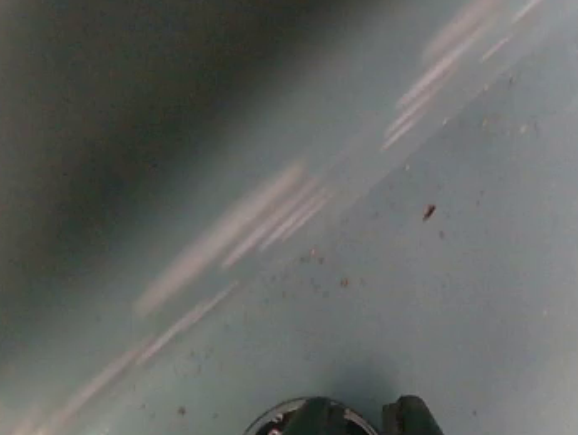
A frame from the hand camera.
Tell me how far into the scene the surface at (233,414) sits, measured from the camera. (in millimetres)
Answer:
Around 96 millimetres.
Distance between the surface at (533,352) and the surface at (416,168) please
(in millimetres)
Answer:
Somewhere around 32 millimetres.
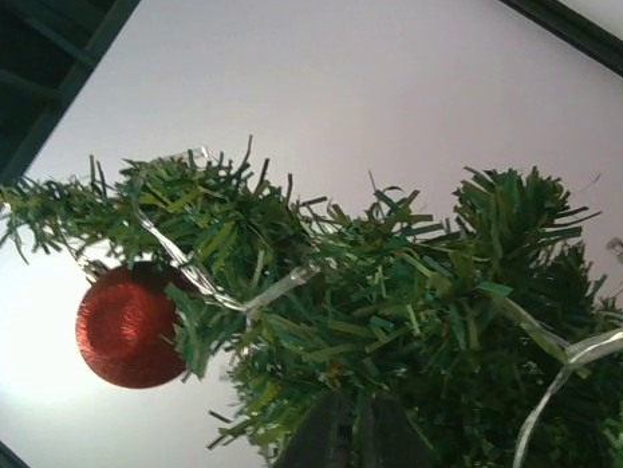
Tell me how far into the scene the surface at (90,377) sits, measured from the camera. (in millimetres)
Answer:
Around 854 millimetres.
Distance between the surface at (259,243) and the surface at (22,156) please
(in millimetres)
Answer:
Somewhere around 2612 millimetres.
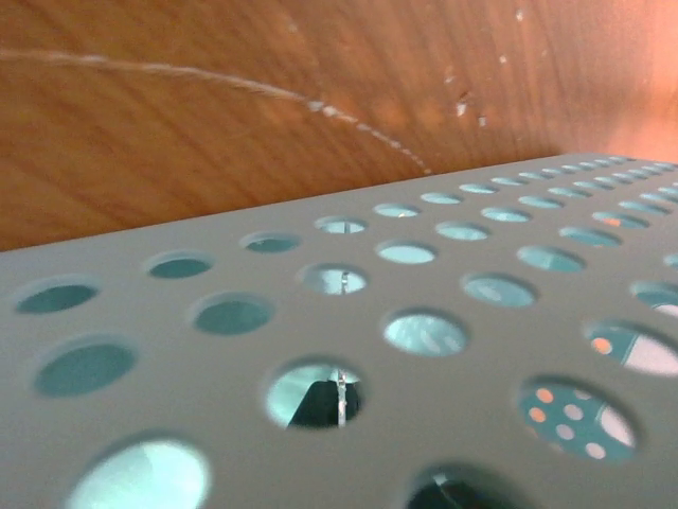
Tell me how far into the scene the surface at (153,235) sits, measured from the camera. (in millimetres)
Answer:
Around 74 millimetres.
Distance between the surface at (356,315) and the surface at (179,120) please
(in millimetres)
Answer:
Somewhere around 46 millimetres.
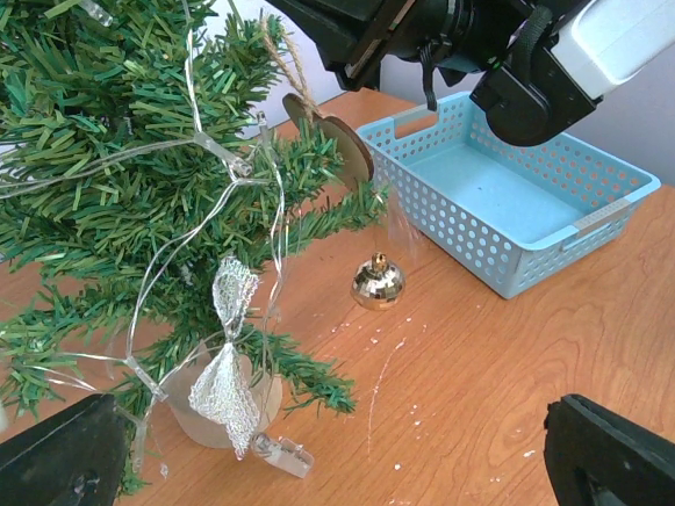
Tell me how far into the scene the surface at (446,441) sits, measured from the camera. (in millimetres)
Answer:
Around 369 millimetres.
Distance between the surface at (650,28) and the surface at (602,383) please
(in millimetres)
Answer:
Somewhere around 287 millimetres.
